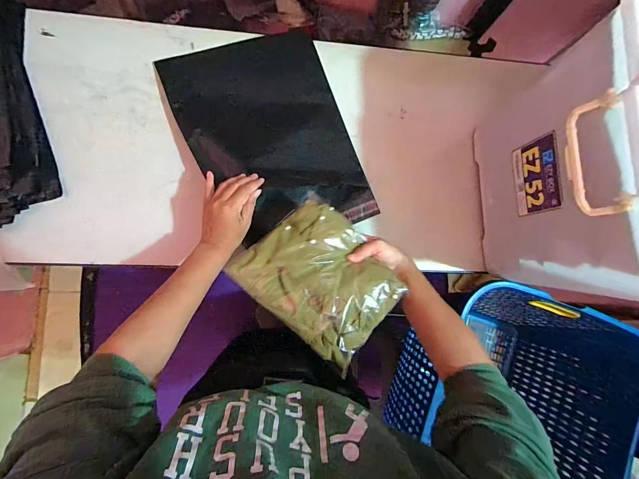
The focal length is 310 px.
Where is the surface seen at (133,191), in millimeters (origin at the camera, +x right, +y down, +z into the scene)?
(-327, -85, 552)

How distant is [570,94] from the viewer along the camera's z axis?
1.372 ft

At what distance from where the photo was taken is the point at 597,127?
1.193ft

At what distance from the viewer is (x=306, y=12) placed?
3.362 ft

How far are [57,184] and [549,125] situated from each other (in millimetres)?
783

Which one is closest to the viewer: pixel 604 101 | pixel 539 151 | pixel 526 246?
pixel 604 101

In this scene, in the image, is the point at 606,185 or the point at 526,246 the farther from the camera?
the point at 526,246

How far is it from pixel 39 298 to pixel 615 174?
155.5cm

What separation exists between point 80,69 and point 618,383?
117.2 centimetres

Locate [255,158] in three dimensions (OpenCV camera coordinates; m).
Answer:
(-0.112, -0.141, 0.547)

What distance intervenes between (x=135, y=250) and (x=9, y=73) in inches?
13.93

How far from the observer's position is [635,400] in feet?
1.955

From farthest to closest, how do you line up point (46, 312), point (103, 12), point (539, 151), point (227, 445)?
point (46, 312), point (103, 12), point (539, 151), point (227, 445)

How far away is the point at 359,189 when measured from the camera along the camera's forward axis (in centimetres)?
58.1

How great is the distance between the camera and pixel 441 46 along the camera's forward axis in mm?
1065

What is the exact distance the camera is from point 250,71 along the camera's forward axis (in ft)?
1.862

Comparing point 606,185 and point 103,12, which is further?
point 103,12

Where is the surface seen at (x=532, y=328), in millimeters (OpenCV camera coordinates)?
(560, 234, 826)

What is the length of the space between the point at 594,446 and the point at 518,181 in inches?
23.12

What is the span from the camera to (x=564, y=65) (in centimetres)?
42.6

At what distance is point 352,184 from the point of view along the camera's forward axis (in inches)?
22.89

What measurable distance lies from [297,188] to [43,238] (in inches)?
16.97

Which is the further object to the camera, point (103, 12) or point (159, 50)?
point (103, 12)
